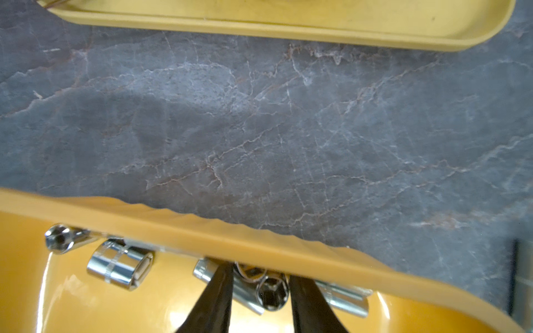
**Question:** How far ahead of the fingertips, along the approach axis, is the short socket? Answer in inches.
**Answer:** 0.2 inches

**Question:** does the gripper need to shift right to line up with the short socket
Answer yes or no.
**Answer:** no

